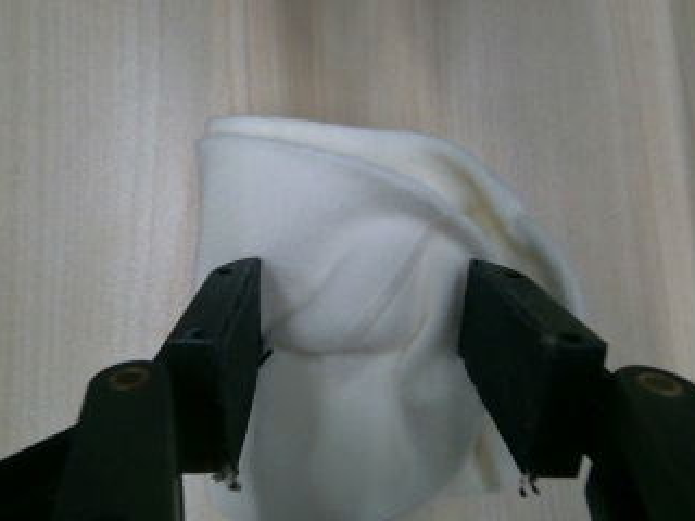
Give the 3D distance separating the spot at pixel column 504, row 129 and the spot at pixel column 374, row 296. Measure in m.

0.070 m

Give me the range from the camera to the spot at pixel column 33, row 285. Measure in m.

0.120 m

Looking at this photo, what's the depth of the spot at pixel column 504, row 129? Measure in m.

0.134 m

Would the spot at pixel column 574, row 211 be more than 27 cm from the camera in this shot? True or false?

false

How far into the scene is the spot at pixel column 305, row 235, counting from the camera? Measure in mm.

97 mm

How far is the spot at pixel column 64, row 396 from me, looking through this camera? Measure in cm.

11.7 cm

